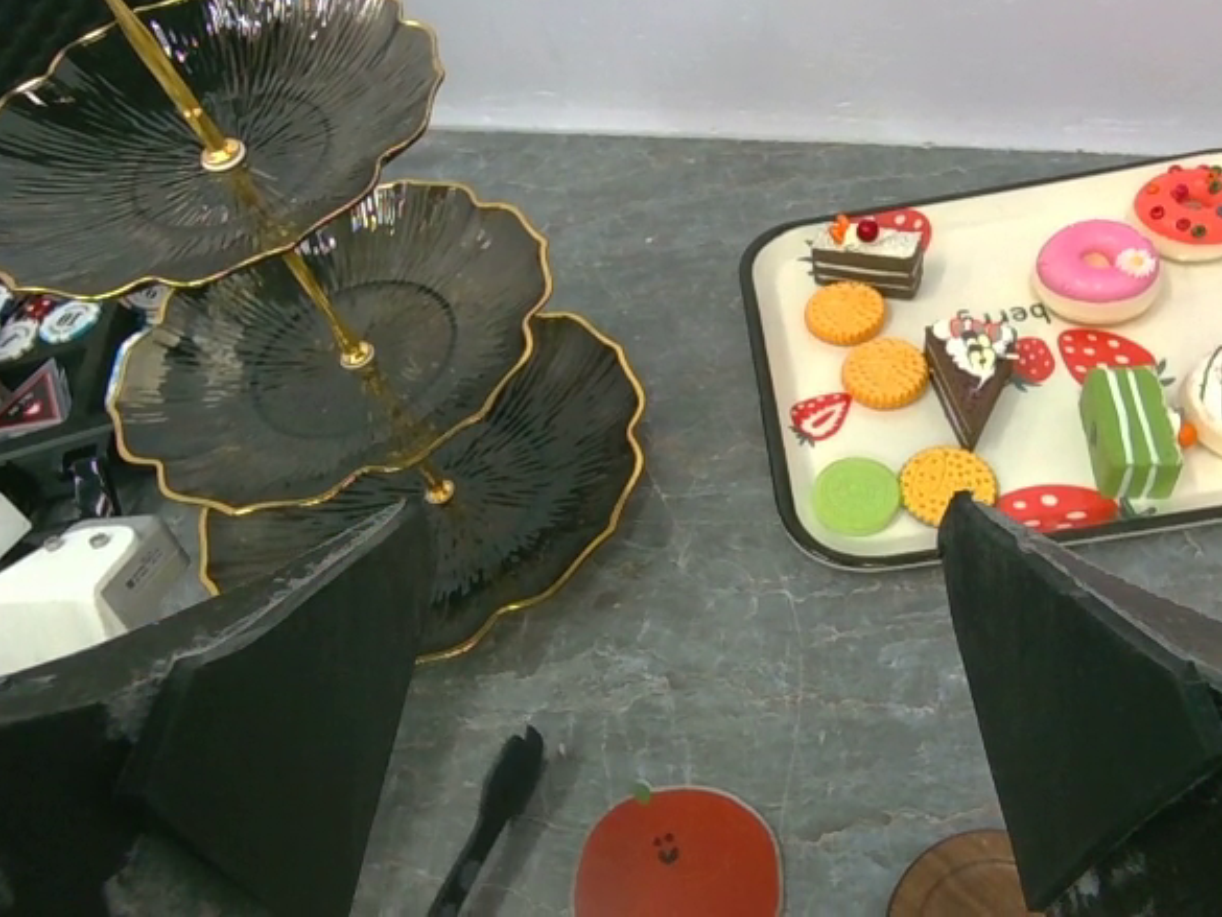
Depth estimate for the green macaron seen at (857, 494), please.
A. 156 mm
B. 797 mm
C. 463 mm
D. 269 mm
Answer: C
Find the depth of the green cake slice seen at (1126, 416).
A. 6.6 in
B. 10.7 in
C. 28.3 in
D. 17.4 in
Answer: D
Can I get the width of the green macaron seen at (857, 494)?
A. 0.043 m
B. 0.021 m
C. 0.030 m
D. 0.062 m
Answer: A
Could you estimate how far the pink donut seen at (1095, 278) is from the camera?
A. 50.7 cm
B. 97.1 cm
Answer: A
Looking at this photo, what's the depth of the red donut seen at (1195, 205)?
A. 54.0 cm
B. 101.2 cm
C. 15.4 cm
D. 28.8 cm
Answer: A
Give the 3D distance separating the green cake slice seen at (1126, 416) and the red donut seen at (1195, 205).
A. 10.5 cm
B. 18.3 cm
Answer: B
